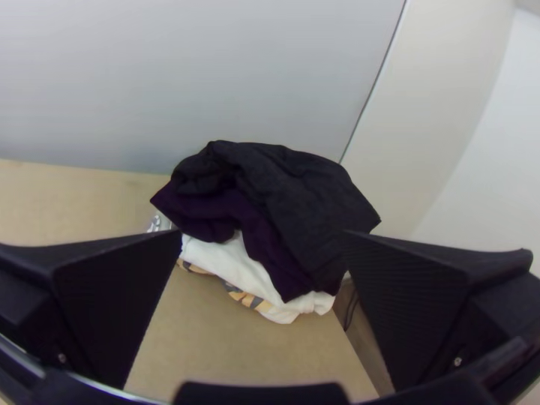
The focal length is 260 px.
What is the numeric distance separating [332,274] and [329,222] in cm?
6.0

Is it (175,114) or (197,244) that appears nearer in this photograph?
(197,244)

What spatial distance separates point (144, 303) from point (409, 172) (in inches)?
45.62

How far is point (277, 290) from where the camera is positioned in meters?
0.303

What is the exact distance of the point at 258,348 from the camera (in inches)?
12.16

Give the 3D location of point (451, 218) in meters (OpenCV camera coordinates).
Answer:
(1.080, 0.130, 1.257)

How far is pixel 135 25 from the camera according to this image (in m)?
0.353

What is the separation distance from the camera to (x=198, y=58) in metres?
0.451

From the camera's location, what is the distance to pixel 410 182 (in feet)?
3.522

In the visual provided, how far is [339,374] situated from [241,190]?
0.300m

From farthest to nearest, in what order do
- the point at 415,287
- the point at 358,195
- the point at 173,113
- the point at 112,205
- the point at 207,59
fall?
the point at 173,113 > the point at 207,59 > the point at 112,205 > the point at 358,195 > the point at 415,287

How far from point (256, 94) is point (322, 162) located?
279 millimetres

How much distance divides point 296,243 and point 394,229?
4.006ft

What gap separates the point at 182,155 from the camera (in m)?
0.578

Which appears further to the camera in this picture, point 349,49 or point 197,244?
point 349,49

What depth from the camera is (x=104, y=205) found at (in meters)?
0.399

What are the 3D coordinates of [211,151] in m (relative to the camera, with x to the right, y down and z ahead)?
(-0.078, -0.069, 0.337)

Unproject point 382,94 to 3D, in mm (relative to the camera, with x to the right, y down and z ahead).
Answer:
(351, -323, 686)

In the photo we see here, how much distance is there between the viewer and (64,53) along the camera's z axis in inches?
12.60

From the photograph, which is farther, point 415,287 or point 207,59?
point 207,59

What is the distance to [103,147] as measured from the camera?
48.0 cm

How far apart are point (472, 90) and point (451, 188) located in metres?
0.600

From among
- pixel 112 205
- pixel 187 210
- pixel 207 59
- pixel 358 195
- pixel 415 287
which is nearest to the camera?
pixel 415 287
